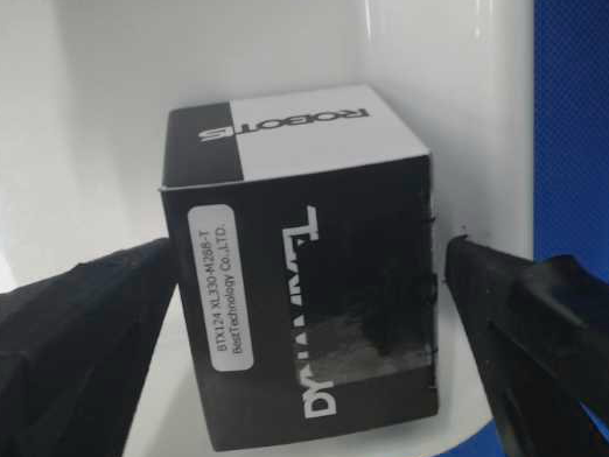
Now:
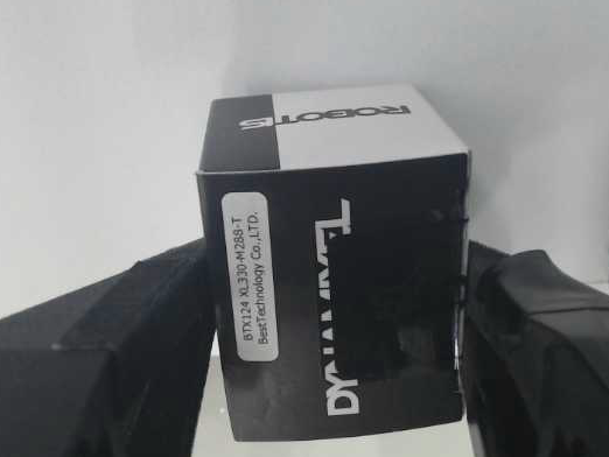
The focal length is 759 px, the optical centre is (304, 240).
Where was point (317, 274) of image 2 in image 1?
moved
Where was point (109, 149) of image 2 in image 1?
out of view
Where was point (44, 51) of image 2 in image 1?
out of view
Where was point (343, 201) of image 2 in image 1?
moved
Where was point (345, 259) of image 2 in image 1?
moved
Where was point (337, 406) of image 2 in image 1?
moved
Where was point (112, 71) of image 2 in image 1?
out of view
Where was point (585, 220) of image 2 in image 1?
out of view
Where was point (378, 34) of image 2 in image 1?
out of view
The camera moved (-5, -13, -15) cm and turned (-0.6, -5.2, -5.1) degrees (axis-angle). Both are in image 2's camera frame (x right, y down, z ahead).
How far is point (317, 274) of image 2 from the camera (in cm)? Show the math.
In image 1: it moved, so can't triangulate
Depth by eye ≈ 14.2 cm
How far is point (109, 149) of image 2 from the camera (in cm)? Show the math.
In image 1: out of view, so can't triangulate
Depth by eye ≈ 18.7 cm
